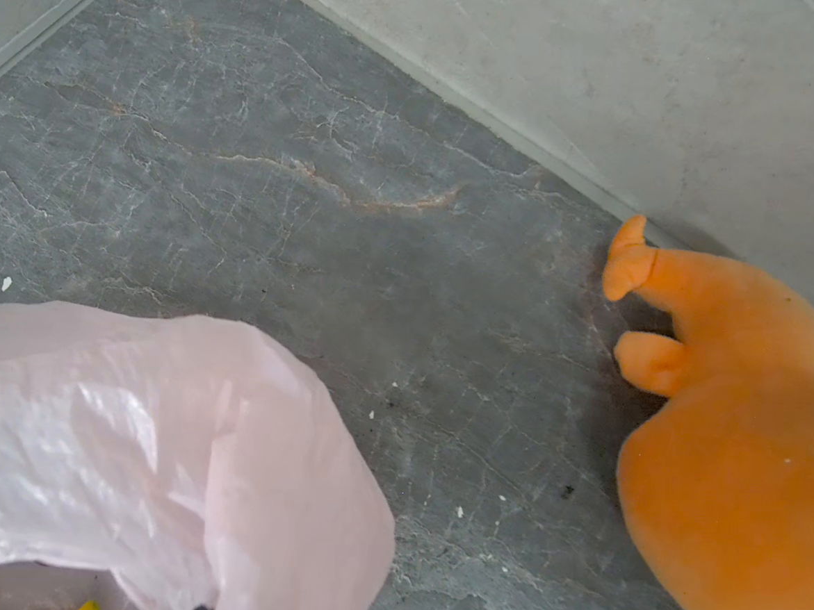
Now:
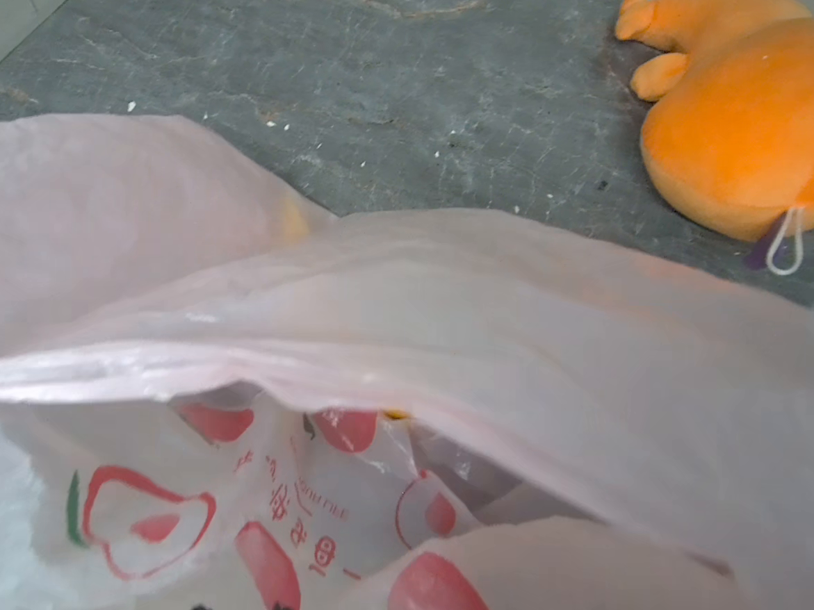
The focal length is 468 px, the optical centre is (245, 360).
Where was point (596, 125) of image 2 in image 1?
[568, 402]
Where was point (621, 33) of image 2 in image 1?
[609, 288]
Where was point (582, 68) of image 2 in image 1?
[559, 315]
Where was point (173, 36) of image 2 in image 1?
[71, 188]
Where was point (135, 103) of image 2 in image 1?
[11, 280]
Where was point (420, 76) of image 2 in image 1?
[365, 295]
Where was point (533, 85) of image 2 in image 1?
[498, 331]
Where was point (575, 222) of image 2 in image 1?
[529, 543]
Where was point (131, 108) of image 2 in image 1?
[5, 286]
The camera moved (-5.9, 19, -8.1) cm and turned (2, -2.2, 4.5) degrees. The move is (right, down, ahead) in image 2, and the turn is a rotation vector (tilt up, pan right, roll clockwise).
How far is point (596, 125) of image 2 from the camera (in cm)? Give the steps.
Match in image 1: (568, 402)
Lens distortion: small, but non-square pixels can throw off triangulation
Depth by eye ~ 36.3 cm
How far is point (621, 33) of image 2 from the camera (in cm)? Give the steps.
Match in image 1: (609, 288)
Lens distortion: small, but non-square pixels can throw off triangulation
Depth by eye ~ 36.5 cm
